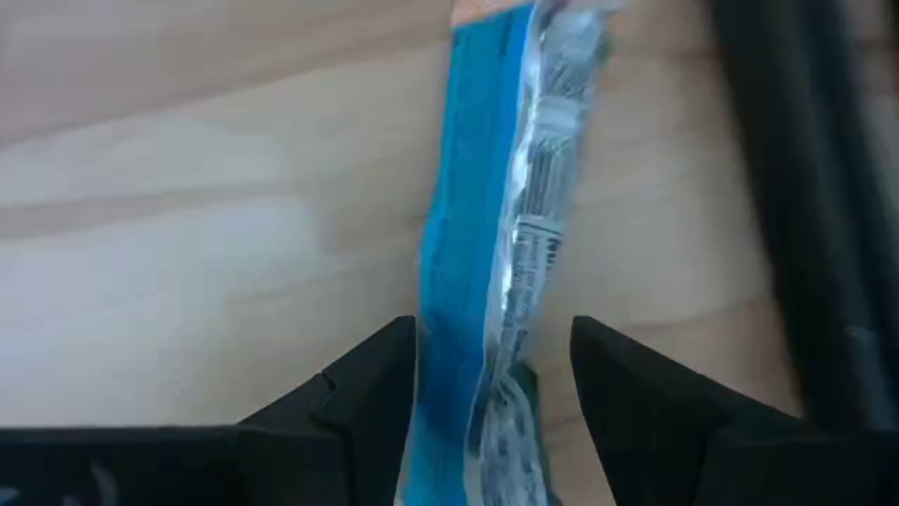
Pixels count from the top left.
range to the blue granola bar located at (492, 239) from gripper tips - 2.6 cm
